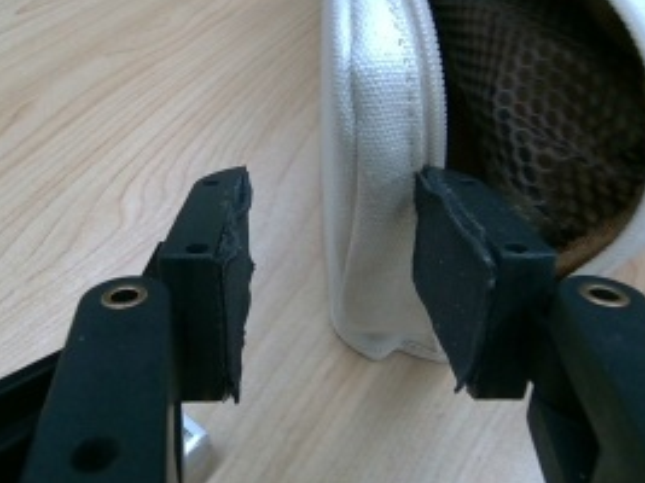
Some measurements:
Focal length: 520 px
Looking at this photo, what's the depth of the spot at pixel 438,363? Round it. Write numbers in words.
sixteen centimetres

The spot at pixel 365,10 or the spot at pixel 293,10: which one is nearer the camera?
the spot at pixel 365,10

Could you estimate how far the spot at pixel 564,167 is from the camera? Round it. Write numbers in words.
eleven centimetres

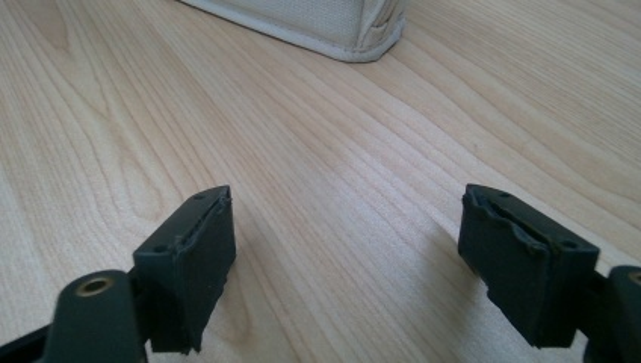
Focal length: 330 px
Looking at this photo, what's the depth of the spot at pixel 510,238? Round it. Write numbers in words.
seven centimetres

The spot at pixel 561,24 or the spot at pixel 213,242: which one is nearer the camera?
the spot at pixel 213,242

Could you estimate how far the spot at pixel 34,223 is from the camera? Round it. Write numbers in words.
eleven centimetres

